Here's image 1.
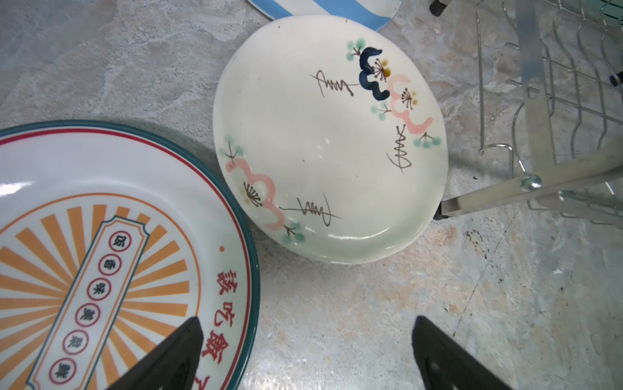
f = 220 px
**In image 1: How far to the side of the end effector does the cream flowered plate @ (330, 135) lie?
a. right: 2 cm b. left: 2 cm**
a

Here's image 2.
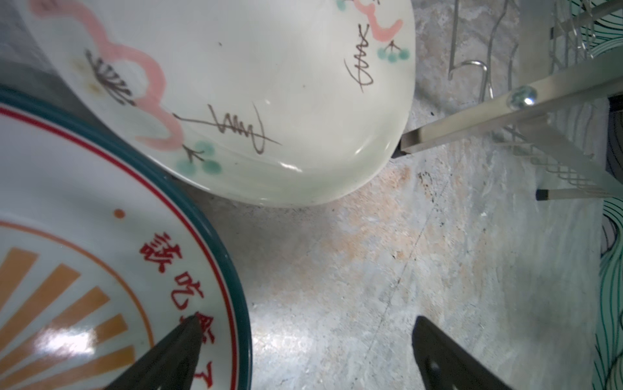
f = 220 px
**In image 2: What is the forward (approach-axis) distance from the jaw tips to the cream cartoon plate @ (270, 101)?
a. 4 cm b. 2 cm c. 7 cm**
c

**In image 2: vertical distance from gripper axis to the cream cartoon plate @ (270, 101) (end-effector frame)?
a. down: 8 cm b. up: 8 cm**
b

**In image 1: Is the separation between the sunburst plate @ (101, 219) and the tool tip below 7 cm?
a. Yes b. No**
b

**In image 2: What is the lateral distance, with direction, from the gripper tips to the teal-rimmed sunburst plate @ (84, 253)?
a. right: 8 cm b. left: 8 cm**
b

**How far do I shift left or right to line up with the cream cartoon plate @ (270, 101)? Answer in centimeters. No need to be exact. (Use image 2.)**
Left: 2 cm

